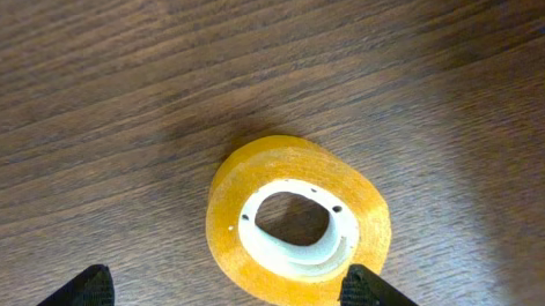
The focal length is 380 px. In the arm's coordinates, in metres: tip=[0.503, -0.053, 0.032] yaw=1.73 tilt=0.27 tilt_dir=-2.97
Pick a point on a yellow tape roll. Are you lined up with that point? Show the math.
Yellow tape roll: at (292, 275)
Going straight down, the gripper lands at: (229, 247)
Offset right in the image ≈ 0.019 m
Offset up in the image ≈ -0.011 m
Image right, in the arm's axes = (cos(yaw), sin(yaw)) = (cos(1.73), sin(1.73)) = (-0.159, 0.987)
Image up, in the arm's axes = (-sin(yaw), cos(yaw)) = (-0.987, -0.159)
Move = offset right * image right + offset up * image up = 0.019 * (-0.159, 0.987) + (-0.011) * (-0.987, -0.159) = (0.008, 0.021) m
Target = tip + move = (0.503, -0.053) + (0.008, 0.021) = (0.511, -0.032) m
Distance to move = sqrt(0.008^2 + 0.021^2) = 0.022 m
Lined up (within 0.02 m)? 0.022 >= 0.02, so no
